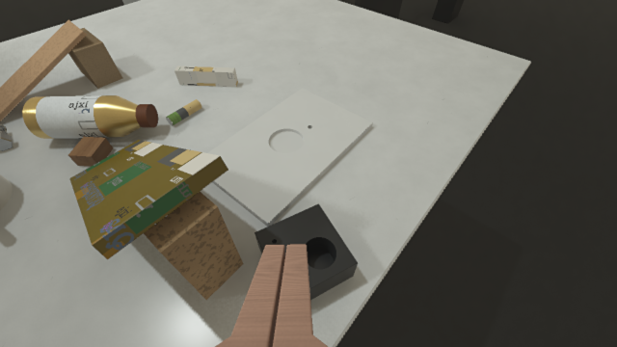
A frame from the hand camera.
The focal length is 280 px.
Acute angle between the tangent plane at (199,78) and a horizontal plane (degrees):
90
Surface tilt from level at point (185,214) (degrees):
0
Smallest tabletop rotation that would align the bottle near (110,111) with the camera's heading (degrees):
88
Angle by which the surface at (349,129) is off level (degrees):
0
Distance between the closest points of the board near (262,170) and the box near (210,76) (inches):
3.5
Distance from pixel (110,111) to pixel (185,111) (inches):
3.4
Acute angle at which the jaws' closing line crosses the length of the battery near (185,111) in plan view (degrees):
51
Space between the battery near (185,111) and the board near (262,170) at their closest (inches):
3.2
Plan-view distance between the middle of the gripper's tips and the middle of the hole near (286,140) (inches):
8.4
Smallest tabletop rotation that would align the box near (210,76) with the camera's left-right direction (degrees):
3
